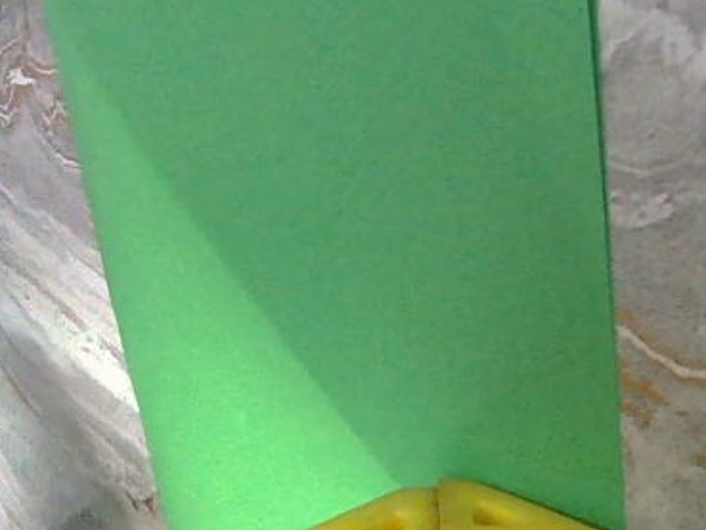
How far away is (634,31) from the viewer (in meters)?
0.062

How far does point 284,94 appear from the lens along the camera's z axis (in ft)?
0.312

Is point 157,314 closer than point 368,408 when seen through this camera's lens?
No

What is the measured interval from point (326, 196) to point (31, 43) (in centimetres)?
8.6

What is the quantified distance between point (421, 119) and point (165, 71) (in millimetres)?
50

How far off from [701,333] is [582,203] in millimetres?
16

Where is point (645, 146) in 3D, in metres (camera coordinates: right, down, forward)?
(0.026, -0.011, 0.064)

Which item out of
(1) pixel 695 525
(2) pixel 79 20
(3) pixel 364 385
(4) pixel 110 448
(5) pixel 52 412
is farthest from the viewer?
(5) pixel 52 412

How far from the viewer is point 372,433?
101 millimetres

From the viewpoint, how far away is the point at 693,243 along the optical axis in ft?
0.207

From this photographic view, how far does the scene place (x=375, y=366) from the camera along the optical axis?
9.6cm

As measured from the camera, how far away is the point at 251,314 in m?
0.114

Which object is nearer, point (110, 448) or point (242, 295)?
point (242, 295)

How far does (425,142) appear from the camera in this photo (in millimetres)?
80

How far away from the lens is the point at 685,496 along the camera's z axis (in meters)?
0.070

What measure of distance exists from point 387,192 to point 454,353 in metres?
0.020

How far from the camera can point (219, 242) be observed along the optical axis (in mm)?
115

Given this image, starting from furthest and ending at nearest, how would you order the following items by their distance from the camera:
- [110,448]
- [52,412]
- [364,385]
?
1. [52,412]
2. [110,448]
3. [364,385]

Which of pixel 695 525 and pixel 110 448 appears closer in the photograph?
pixel 695 525

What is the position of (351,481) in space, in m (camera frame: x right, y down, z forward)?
(0.000, 0.031, 0.107)

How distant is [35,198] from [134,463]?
60mm

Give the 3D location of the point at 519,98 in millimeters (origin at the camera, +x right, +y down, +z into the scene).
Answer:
(16, -16, 71)

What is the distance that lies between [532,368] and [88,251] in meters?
0.103
